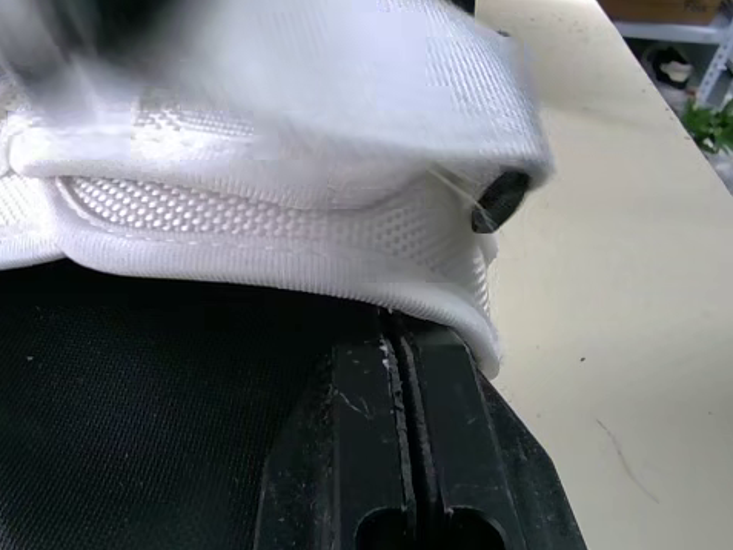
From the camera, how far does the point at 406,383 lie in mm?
75

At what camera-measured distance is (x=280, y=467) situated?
0.214 ft

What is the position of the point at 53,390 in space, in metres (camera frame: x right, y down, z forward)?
(-0.048, 0.018, 0.088)

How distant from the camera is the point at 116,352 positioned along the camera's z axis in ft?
0.300

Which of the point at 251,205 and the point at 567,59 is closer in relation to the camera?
the point at 251,205

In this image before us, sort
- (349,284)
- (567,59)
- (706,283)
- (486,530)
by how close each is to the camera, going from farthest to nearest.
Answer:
(567,59) → (706,283) → (349,284) → (486,530)

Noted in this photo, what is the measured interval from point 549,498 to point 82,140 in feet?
0.244

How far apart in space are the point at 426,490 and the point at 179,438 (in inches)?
1.59

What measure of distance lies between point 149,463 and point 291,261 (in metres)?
0.035

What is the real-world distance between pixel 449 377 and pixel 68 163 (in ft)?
0.195

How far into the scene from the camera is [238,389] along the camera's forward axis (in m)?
0.087

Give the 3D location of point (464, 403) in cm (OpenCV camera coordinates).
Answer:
(1.1, 1.5, 6.9)

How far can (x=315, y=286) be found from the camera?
0.079m

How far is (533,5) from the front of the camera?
25.4 cm

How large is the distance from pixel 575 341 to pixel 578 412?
18mm

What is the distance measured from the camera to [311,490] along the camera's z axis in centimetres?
6.1

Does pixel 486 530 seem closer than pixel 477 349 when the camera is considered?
Yes

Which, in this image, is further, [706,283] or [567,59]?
[567,59]

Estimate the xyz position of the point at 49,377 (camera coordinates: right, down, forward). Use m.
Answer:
(-0.049, 0.016, 0.090)

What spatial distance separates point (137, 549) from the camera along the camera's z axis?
0.077m

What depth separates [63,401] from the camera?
0.287 ft

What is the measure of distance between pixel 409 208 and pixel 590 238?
9.2cm

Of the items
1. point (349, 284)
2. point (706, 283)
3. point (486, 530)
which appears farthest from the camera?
point (706, 283)
